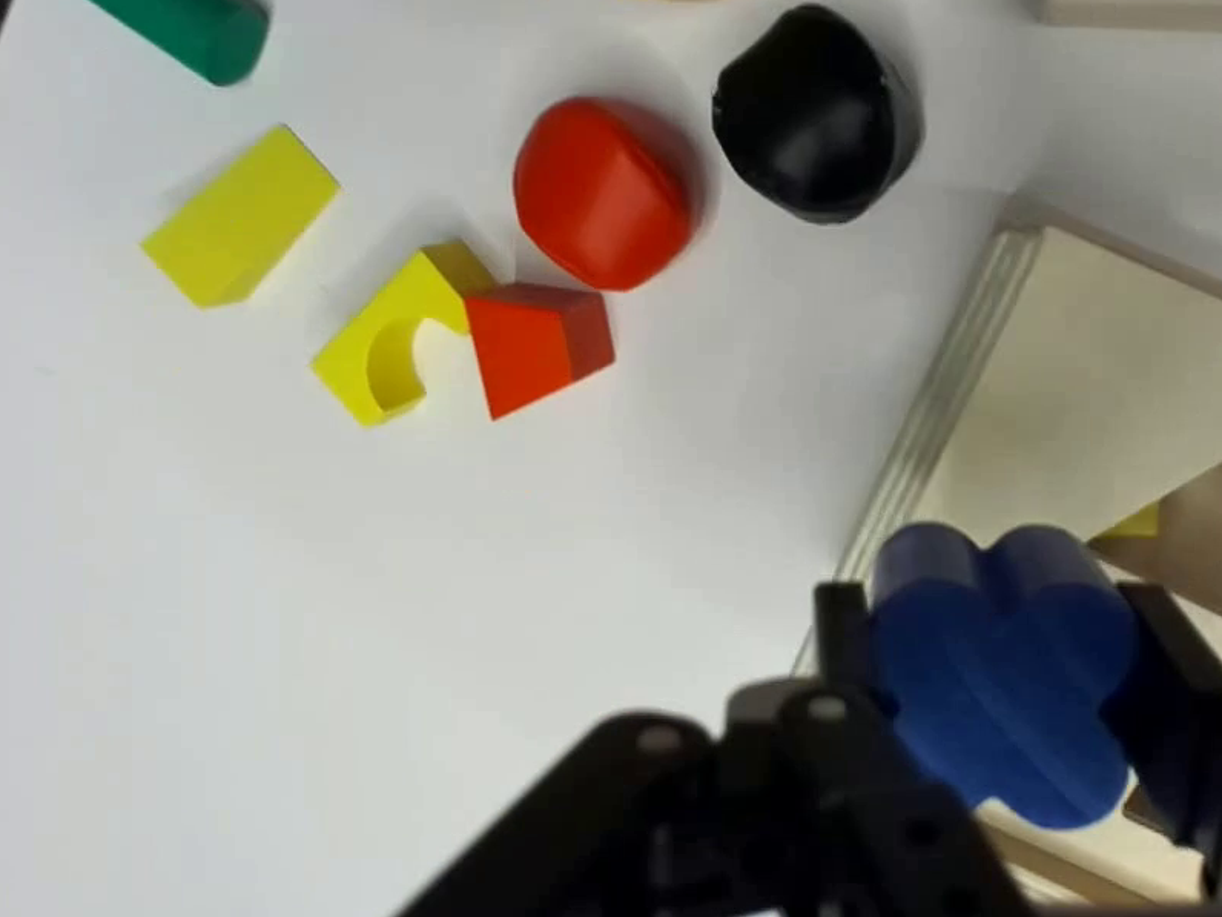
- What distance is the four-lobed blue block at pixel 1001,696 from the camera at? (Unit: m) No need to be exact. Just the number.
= 0.16
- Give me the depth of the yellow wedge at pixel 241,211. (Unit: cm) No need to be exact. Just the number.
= 39
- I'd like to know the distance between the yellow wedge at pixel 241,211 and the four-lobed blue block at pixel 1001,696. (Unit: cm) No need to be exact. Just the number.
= 35
